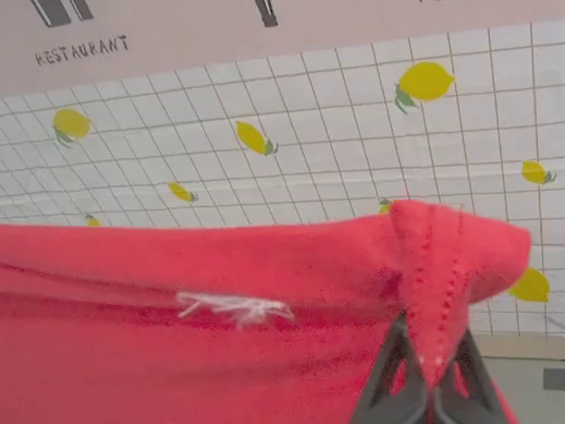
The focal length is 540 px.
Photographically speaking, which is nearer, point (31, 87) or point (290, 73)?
point (290, 73)

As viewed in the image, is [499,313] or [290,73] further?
[499,313]

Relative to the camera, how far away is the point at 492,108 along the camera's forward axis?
690mm

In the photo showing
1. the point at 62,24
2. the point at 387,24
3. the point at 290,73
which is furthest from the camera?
the point at 62,24

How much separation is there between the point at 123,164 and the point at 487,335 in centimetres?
70.9

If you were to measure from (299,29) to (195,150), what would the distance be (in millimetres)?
287

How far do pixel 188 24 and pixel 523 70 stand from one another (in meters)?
0.451

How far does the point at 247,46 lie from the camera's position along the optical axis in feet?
2.577

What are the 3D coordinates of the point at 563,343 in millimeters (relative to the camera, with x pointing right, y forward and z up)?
(500, 868, -234)

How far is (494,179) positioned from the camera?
0.745 metres

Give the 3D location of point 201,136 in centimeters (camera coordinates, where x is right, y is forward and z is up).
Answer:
(-11.9, 91.1, 11.5)

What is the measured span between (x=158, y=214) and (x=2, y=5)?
37.7cm

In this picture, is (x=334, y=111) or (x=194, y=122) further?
(x=194, y=122)

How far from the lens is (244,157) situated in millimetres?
903

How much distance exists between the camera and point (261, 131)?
861mm

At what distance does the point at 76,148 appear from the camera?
1.032m

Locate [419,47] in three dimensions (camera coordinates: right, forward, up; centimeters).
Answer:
(17.4, 68.7, 21.0)

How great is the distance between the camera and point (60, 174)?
3.586ft

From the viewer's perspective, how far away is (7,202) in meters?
1.205

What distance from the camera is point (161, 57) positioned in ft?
2.794

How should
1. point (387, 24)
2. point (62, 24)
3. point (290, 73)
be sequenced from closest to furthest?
point (387, 24)
point (290, 73)
point (62, 24)

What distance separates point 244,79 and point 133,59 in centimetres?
17.1

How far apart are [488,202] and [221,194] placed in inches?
17.85
